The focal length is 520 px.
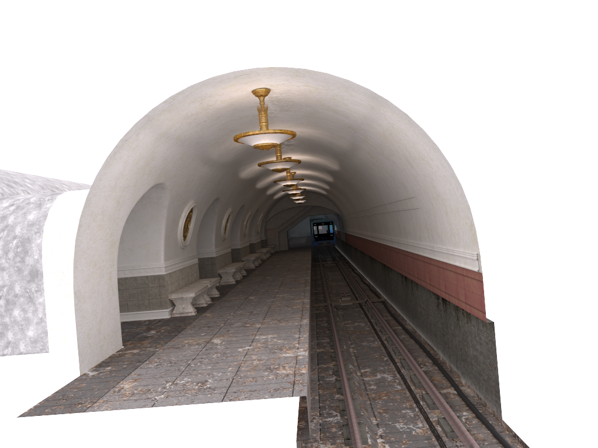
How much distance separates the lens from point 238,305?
1249 centimetres

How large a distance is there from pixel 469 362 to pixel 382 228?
8400mm

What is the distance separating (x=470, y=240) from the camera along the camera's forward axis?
24.0ft

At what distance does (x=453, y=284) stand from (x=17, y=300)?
7.37 meters

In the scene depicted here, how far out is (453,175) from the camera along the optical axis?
7.12 m

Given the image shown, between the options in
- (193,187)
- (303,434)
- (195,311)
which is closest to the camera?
(303,434)

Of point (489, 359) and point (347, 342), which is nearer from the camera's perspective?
point (489, 359)

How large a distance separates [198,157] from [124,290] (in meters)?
3.44

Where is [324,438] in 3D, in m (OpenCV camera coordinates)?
(0.34, 2.84, 6.84)

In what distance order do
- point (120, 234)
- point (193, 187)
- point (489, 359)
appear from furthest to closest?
point (193, 187)
point (120, 234)
point (489, 359)

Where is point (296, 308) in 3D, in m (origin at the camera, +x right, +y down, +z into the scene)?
(-0.06, 1.85, 11.26)

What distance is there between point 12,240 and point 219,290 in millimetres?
7694

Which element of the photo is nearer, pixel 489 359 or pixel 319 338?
pixel 489 359

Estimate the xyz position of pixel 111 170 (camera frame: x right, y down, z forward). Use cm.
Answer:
(-272, -78, 752)

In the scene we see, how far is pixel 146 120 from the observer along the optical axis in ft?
24.0

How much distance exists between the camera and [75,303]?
716 centimetres

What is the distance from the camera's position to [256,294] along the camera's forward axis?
46.5 feet

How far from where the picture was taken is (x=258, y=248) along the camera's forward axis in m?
31.1

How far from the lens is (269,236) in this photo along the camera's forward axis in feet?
124

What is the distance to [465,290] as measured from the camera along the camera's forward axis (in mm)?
7894

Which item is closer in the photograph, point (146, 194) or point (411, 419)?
point (411, 419)

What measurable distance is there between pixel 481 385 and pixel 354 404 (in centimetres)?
193

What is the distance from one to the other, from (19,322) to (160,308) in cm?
315
